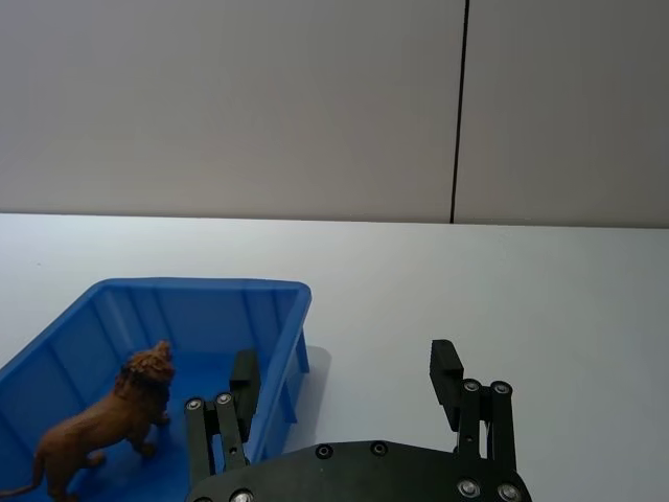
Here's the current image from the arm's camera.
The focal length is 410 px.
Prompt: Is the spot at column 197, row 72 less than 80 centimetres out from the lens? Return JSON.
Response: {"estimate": true}

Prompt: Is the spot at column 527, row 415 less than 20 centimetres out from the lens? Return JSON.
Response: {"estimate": false}

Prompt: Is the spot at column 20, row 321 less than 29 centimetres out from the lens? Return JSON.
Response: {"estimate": false}

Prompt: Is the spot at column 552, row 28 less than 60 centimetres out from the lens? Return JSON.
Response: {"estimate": true}

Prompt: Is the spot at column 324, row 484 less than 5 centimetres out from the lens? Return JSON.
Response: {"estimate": false}

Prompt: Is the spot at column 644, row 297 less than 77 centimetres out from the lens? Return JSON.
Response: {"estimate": true}

